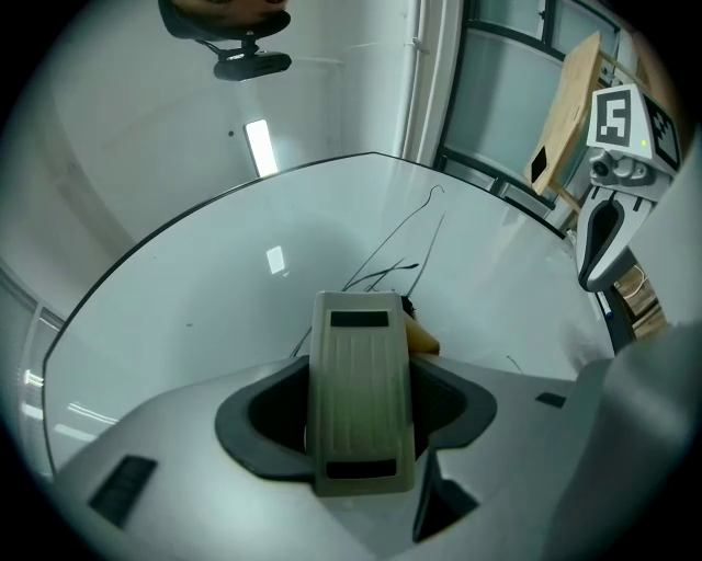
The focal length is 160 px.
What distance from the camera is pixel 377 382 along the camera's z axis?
0.231 ft

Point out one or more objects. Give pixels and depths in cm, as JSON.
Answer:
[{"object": "eraser", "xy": [363, 407], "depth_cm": 6.4}]

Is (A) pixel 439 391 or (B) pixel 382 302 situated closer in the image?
(A) pixel 439 391

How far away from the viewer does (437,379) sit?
6.2cm

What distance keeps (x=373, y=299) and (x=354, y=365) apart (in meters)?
0.035

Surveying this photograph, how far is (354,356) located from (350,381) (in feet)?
0.039

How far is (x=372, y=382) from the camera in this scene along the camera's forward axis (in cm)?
7.0

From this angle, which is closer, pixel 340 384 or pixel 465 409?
pixel 465 409

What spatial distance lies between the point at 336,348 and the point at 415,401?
0.049m

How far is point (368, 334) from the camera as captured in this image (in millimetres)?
80

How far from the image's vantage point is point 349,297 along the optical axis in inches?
3.53

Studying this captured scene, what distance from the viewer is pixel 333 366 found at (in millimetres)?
72

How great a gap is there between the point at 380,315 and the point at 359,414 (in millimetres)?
49

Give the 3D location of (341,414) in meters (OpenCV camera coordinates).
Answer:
(-0.004, 0.061, 0.062)

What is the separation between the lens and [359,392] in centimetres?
6.7

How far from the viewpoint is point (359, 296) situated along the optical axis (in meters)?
0.090

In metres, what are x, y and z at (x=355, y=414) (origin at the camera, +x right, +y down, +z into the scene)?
(0.002, 0.061, 0.061)
